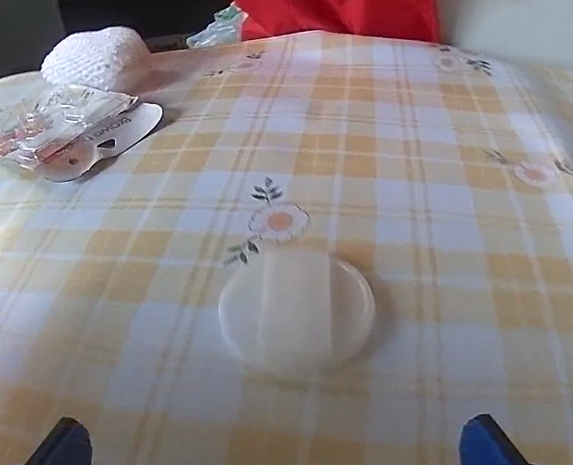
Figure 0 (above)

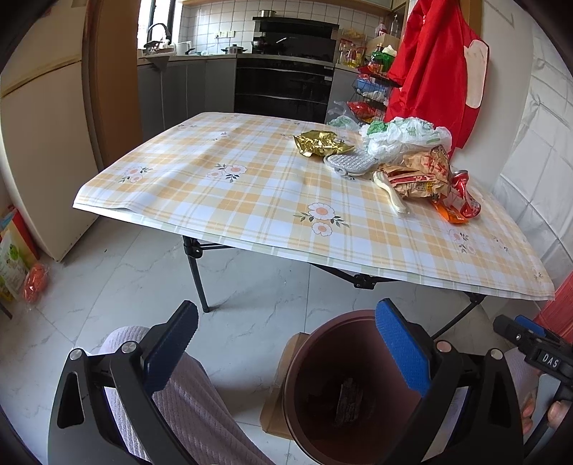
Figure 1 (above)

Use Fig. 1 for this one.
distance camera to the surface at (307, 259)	0.251 meters
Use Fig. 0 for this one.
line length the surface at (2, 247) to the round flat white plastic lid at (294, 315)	0.187 meters
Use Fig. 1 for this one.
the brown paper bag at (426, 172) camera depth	0.332 meters
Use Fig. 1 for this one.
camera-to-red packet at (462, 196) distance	0.330 meters
